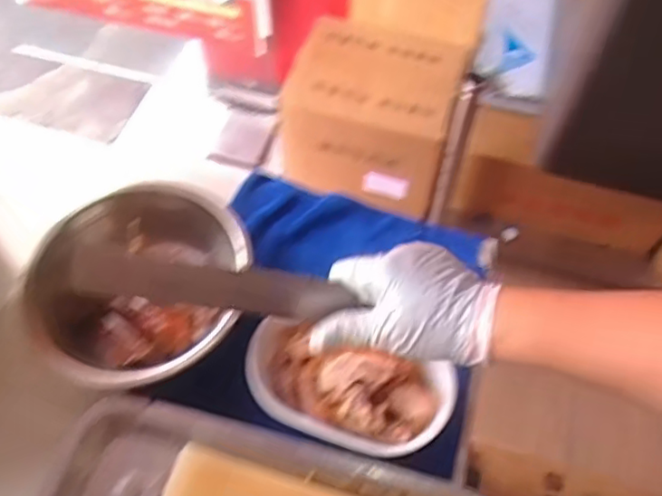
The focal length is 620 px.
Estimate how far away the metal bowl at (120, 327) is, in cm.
55.6
